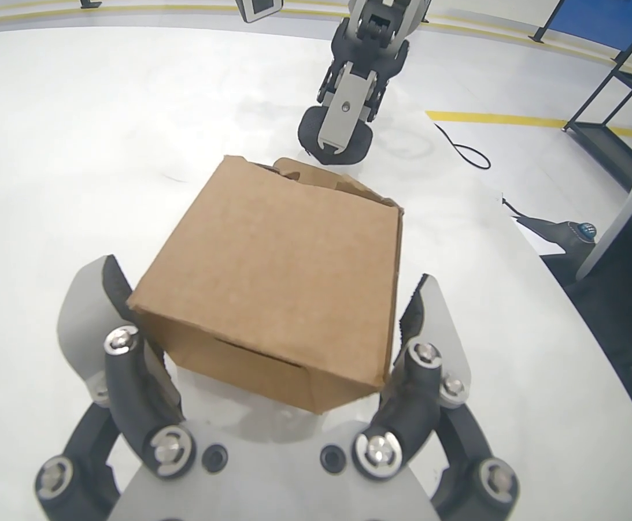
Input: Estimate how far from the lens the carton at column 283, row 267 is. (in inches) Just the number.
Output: 3.7
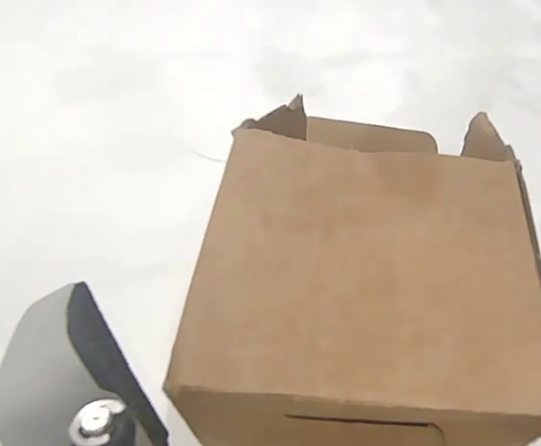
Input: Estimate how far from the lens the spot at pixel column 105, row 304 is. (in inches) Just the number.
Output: 7.8
